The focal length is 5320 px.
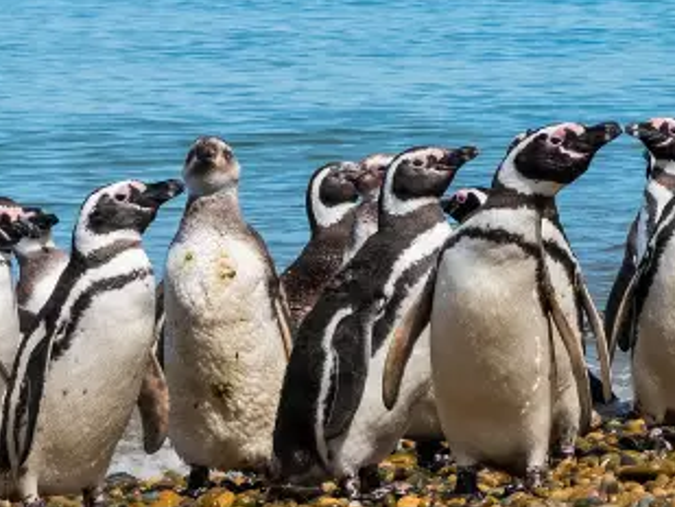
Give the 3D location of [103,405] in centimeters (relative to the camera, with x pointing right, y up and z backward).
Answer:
(-70, -46, -1597)

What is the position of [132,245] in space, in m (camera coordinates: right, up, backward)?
(-0.62, 0.02, -15.94)

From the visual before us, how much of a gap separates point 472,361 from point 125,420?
1.18 m

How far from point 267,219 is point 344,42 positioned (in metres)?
33.2

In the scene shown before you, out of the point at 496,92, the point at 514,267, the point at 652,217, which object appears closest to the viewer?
the point at 514,267

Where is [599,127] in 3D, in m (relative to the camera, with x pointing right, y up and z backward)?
(0.77, 0.37, -15.59)

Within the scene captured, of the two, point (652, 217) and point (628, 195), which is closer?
point (652, 217)

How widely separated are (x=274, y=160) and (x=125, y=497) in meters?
25.7

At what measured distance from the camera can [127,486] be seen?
18135 mm

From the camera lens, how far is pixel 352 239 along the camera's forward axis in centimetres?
1869

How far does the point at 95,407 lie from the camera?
52.3ft

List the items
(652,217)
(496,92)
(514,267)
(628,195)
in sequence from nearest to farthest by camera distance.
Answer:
(514,267) → (652,217) → (628,195) → (496,92)

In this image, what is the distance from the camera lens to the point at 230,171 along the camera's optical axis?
16.8m

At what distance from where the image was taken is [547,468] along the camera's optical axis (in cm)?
1628

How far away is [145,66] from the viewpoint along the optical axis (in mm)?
61655

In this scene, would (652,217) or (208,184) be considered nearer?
(208,184)

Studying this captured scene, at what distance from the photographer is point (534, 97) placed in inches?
2093

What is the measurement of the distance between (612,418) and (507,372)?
4511mm

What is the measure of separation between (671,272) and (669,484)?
1332mm

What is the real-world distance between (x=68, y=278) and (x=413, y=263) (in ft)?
3.43

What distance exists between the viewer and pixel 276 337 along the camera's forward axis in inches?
661

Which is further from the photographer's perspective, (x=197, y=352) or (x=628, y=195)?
(x=628, y=195)

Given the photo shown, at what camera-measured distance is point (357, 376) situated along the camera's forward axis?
1570 centimetres
